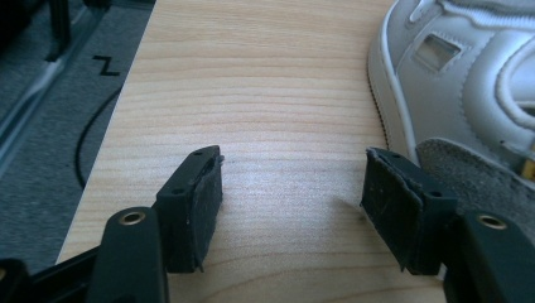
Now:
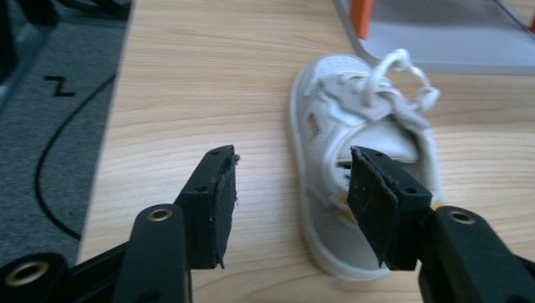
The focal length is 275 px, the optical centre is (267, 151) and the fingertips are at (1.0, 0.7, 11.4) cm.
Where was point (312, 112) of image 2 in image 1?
[429, 36]
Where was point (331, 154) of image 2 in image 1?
[494, 80]
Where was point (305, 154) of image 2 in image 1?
[414, 98]
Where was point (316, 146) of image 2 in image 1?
[448, 75]
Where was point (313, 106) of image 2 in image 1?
[431, 28]
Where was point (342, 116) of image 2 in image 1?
[507, 22]
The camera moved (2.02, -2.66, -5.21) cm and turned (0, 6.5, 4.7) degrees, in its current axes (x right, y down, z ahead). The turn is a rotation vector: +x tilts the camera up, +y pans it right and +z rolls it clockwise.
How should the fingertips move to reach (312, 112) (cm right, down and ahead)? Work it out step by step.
Same point in image 1: (429, 36)
Lens distortion: small
With the camera's turn undone = (429, 36) rotated by (0, -6.5, -4.7) degrees = (380, 31)
Disparity in y = 31 - 112 = -81 px
Pixels from centre = 31 - 151 = -120 px
Depth = (focal length · move down - pixels from centre · move ahead) / disparity = (275 · (-2.66) - (-120) · (-5.21)) / (-81) = (-731.5 - 625.2) / (-81) = -1356.7 / (-81) = 16.7 cm
Right of the camera = (x - centre x) · depth / focal length = (312 - 267) · 16.7 / 275 = 2.7 cm
Down from the camera = (y - centre y) · depth / focal length = (112 - 151) · 16.7 / 275 = -2.4 cm
From the fingertips = (right, down, depth) - fingertips = (2.7, -2.4, 16.7) - (1.0, 0.7, 11.4) = (1.7, -3.1, 5.3) cm
If I closed now, would that point be between the fingertips? no
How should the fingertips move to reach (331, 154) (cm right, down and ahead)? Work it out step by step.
Same point in image 1: (494, 80)
Lens distortion: small
With the camera's turn undone = (494, 80) rotated by (0, -6.5, -4.7) degrees = (440, 70)
Disparity in x = 440 - 331 = 109 px
Pixels from centre = 440 - 267 = 173 px
Depth = (focal length · move right - pixels from centre · move ahead) / disparity = (275 · 2.02 - 173 · (-5.21)) / 109 = (555.5 - (-901.33)) / 109 = 1456.83 / 109 = 13.4 cm
Right of the camera = (x - centre x) · depth / focal length = (331 - 267) · 13.4 / 275 = 3.1 cm
Down from the camera = (y - centre y) · depth / focal length = (154 - 151) · 13.4 / 275 = 0.1 cm
From the fingertips = (right, down, depth) - fingertips = (3.1, 0.1, 13.4) - (1.0, 0.7, 11.4) = (2.1, -0.6, 2.0) cm
If I closed now, would that point be between the fingertips? no
